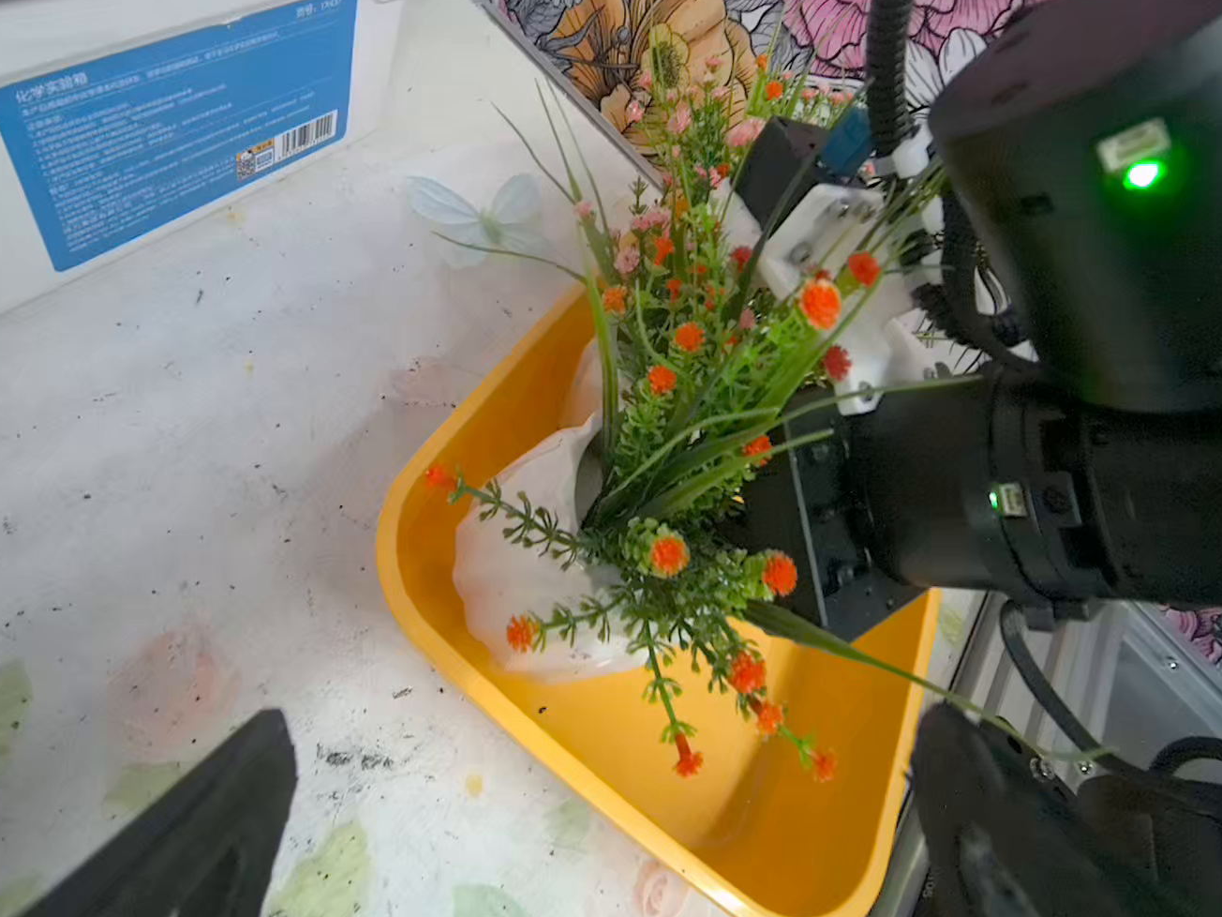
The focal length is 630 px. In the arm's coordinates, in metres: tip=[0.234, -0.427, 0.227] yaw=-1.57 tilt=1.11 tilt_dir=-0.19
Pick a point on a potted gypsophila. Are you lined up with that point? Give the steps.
Potted gypsophila: pixel (609, 585)
Going straight down, the gripper lands at: (423, 817)
Offset right in the picture ≈ 0.030 m
Offset up in the picture ≈ 0.052 m
Picture right, in the arm's axes = (cos(yaw), sin(yaw)) = (cos(-1.57), sin(-1.57)) = (0.001, -1.000)
Picture up, in the arm's axes = (-sin(yaw), cos(yaw)) = (1.000, 0.001)
Move = offset right × picture right + offset up × picture up = 0.030 × (0.001, -1.000) + 0.052 × (1.000, 0.001) = (0.052, -0.030) m
Goal = tip + move = (0.234, -0.427) + (0.052, -0.030) = (0.286, -0.457) m
Length of the move = √(0.052² + (-0.030)²) = 0.060 m
Lined up (within 0.02 m)? 0.060 ≥ 0.02, so no
